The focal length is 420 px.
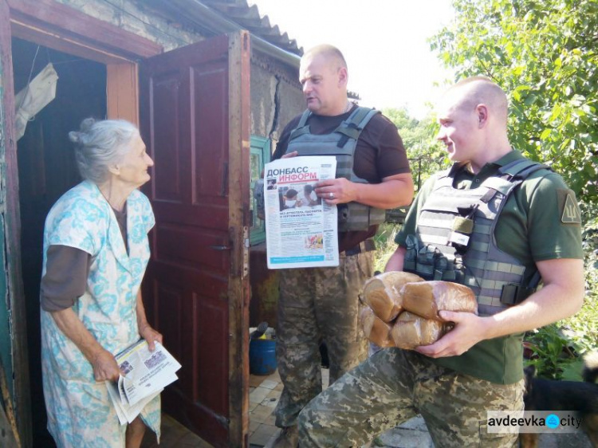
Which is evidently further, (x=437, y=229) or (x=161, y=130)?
(x=161, y=130)

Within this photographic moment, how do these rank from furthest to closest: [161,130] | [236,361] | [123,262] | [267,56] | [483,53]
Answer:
[267,56]
[483,53]
[161,130]
[236,361]
[123,262]

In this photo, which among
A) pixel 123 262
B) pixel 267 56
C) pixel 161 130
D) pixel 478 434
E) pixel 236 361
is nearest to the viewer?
pixel 478 434

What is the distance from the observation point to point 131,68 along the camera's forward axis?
306 cm

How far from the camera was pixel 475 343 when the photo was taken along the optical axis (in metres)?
1.43

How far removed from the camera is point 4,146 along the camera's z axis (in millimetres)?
2082

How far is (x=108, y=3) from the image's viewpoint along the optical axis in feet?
9.09

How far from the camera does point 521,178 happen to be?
1.44 metres

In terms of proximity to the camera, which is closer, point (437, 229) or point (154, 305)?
point (437, 229)

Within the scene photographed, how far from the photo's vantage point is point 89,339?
6.17ft

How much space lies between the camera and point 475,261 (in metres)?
1.49

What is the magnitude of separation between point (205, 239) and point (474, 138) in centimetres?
172

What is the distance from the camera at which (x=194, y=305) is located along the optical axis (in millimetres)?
2797

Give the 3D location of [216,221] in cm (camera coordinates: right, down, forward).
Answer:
(-50, -2, 259)

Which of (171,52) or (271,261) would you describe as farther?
(171,52)

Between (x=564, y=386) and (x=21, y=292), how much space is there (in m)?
3.24

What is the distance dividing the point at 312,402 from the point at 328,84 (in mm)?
1629

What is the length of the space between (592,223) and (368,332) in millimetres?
4411

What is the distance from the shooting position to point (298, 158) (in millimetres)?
2184

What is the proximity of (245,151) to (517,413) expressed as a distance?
68.5 inches

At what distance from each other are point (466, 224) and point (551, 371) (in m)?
2.96

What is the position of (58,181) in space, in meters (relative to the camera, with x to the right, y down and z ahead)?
(-2.67, -0.47, 4.72)

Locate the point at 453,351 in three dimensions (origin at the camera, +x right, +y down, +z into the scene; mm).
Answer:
(480, 398, 1322)
